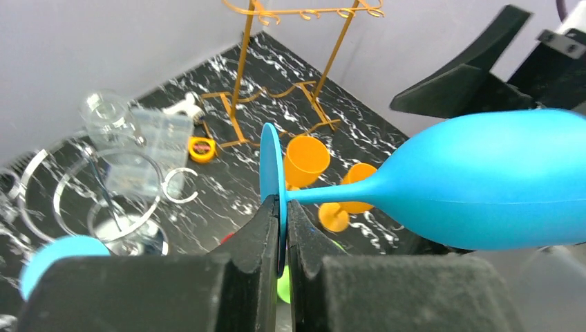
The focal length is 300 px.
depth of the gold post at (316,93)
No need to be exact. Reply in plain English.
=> The scene depth at the gold post at (316,93) is 78 centimetres.
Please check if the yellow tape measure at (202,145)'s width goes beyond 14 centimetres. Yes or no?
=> no
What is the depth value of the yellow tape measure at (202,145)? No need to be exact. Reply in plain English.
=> Seen from the camera, the yellow tape measure at (202,145) lies at a depth of 68 centimetres.
